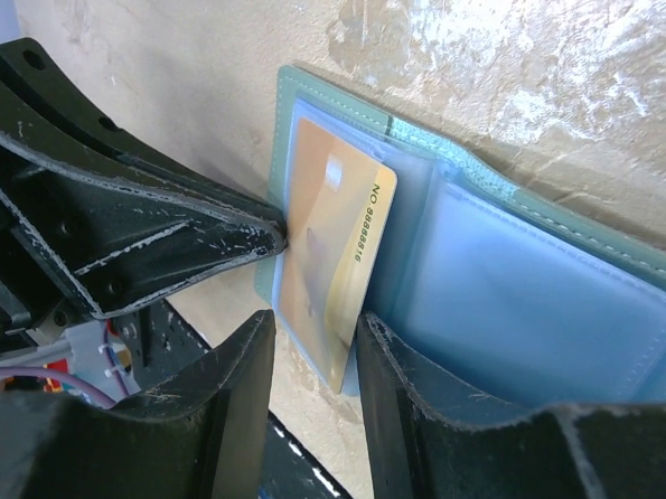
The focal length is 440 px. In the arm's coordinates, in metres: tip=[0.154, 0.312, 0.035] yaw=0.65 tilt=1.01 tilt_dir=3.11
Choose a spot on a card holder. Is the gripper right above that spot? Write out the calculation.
Card holder: pixel (525, 297)
Where the gripper would land: (331, 314)
Gap right in the image ≈ 0.064 m
Gap up in the image ≈ 0.024 m
Image right, in the arm's axes = (cos(yaw), sin(yaw)) = (cos(0.65), sin(0.65)) = (0.796, 0.605)
Image up, in the arm's axes = (-sin(yaw), cos(yaw)) = (-0.605, 0.796)
Move = gap right × image right + gap up × image up = 0.064 × (0.796, 0.605) + 0.024 × (-0.605, 0.796) = (0.036, 0.058) m
New position = tip + move = (0.154, 0.312) + (0.036, 0.058) = (0.190, 0.370) m
Length of the move = √(0.036² + 0.058²) = 0.068 m
Lined up (within 0.02 m)? 0.068 ≥ 0.02, so no
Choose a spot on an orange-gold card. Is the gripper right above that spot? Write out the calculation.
Orange-gold card: pixel (341, 188)
Where the gripper would land: (331, 314)
Gap right in the image ≈ 0.005 m
Gap up in the image ≈ 0.044 m
Image right, in the arm's axes = (cos(yaw), sin(yaw)) = (cos(0.65), sin(0.65)) = (0.796, 0.605)
Image up, in the arm's axes = (-sin(yaw), cos(yaw)) = (-0.605, 0.796)
Move = gap right × image right + gap up × image up = 0.005 × (0.796, 0.605) + 0.044 × (-0.605, 0.796) = (-0.023, 0.038) m
New position = tip + move = (0.154, 0.312) + (-0.023, 0.038) = (0.131, 0.350) m
Length of the move = √((-0.023)² + 0.038²) = 0.044 m
Lined up (within 0.02 m)? 0.044 ≥ 0.02, so no
